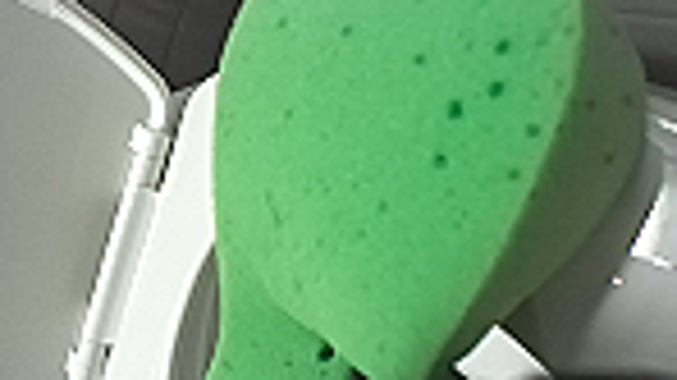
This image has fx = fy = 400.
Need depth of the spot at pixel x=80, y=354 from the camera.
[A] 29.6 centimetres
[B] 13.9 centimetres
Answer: A
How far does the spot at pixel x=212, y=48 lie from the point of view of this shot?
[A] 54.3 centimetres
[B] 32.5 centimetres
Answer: A
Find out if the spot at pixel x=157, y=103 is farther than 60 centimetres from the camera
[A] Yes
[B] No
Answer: B
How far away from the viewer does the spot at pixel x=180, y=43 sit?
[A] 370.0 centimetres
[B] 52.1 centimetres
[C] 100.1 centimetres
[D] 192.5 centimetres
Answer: B
